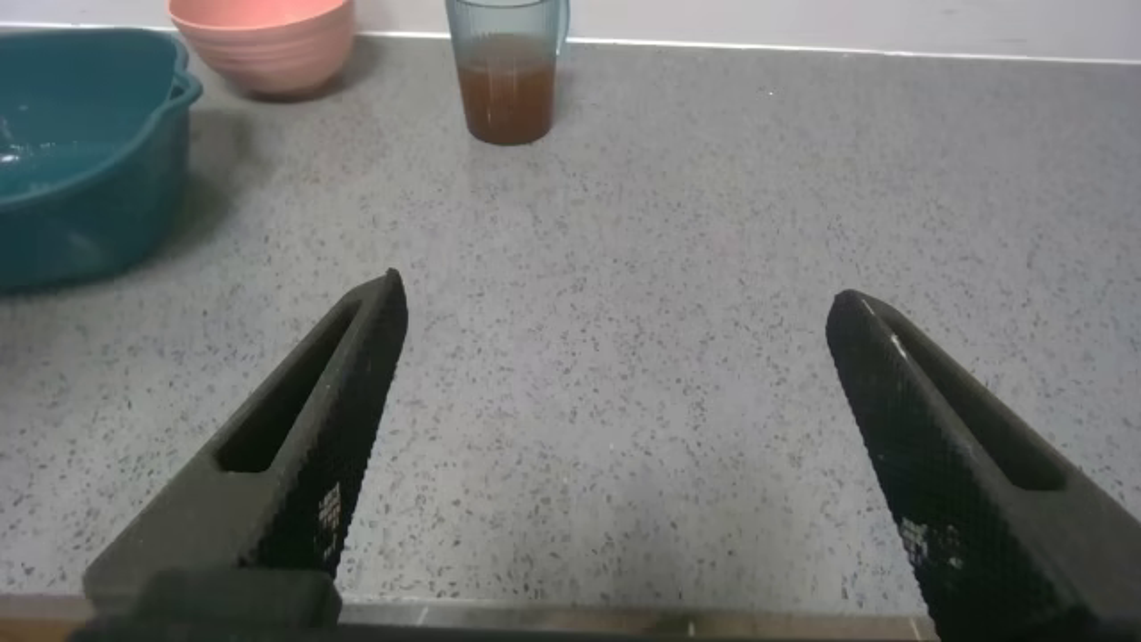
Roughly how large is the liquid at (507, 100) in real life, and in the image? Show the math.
Actual size ≈ 8.2 cm
Edge pixels: (507, 34), (507, 143)
Apparent size = 143 - 34 = 109 px
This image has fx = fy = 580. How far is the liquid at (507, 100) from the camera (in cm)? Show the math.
Depth = focal length × actual size / apparent size = 580 × 8.2 / 109 = 43.6 cm
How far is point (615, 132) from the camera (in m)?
0.48
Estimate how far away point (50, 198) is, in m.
0.29
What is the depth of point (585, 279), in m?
0.36
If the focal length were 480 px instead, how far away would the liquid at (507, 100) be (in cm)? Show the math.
Depth = focal length × actual size / apparent size = 480 × 8.2 / 109 = 36.1 cm
